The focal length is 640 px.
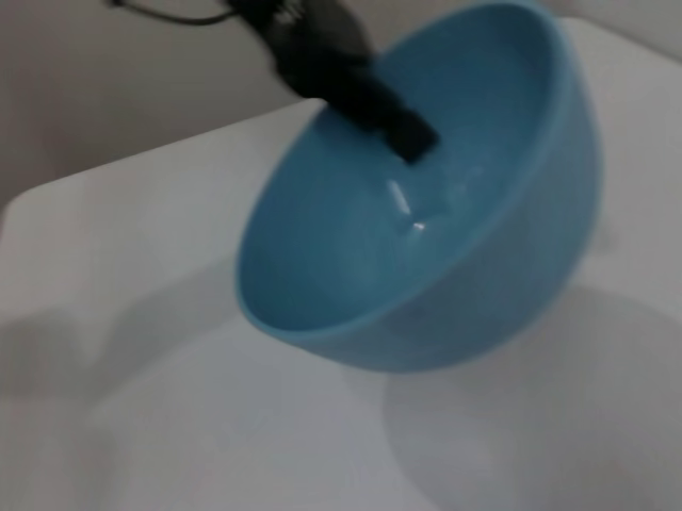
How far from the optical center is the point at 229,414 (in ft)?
1.284

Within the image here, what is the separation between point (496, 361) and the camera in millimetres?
372

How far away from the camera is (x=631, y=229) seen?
421 millimetres

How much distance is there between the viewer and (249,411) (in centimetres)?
38.9

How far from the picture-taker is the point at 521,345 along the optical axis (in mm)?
375

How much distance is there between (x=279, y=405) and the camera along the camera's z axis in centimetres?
38.7

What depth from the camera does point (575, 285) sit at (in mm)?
397

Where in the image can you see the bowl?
(426, 245)
